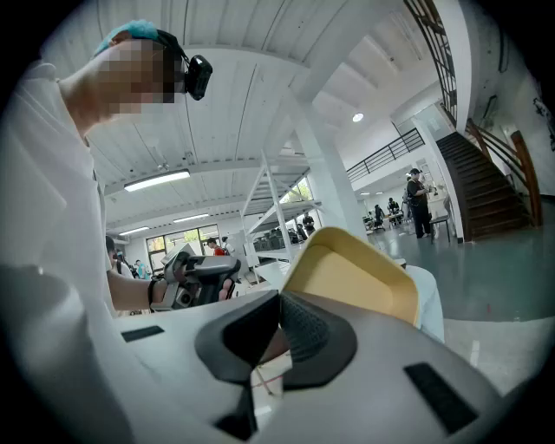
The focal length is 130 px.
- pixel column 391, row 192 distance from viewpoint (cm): 504.6
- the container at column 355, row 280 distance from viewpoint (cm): 14.2
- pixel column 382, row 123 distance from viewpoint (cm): 385.4
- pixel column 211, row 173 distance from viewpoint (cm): 222.3
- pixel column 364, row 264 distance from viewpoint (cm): 14.1
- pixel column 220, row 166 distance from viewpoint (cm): 222.3
